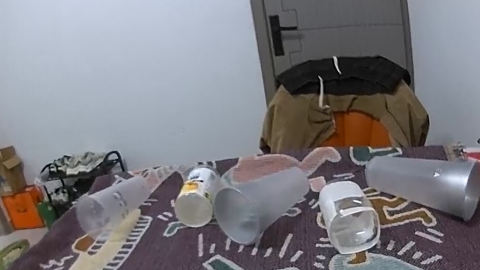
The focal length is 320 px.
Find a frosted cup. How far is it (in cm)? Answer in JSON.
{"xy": [249, 208], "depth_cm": 43.5}
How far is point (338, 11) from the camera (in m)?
1.577
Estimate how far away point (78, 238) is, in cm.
51.8
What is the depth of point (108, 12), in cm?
160.6
